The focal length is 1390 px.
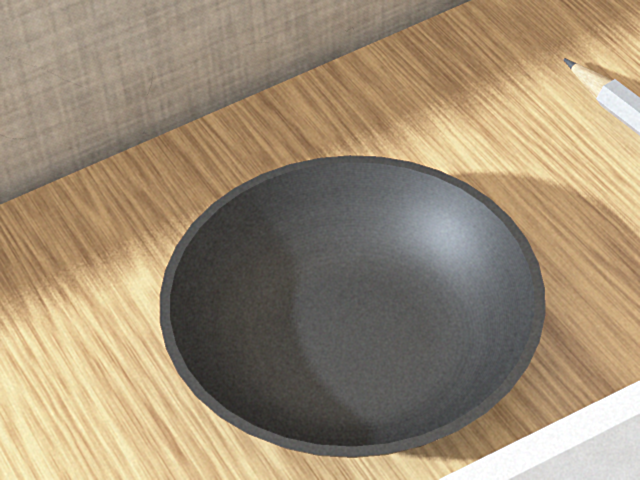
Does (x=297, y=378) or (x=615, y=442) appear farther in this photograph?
(x=297, y=378)

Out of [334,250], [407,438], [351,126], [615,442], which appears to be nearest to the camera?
[615,442]

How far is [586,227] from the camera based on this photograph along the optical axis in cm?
43.3

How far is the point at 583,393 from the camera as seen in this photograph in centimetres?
39.2

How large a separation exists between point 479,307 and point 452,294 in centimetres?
1.1

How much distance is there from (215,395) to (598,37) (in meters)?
0.207

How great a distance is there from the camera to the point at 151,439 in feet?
1.272

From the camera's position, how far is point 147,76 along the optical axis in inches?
17.88

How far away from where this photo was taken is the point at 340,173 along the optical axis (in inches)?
16.61

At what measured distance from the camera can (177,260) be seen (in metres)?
0.398

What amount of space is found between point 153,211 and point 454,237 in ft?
0.323

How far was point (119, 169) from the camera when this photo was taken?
458 millimetres

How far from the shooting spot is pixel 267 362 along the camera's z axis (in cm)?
39.9

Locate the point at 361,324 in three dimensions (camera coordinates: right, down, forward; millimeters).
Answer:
(12, 25, 406)

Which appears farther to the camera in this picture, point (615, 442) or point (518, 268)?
point (518, 268)

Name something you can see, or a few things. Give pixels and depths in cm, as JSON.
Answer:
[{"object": "bowl", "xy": [352, 306], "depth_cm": 41.1}]

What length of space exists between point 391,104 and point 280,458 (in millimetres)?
144

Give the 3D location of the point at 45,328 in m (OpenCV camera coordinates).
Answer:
(-0.082, 0.026, 0.415)
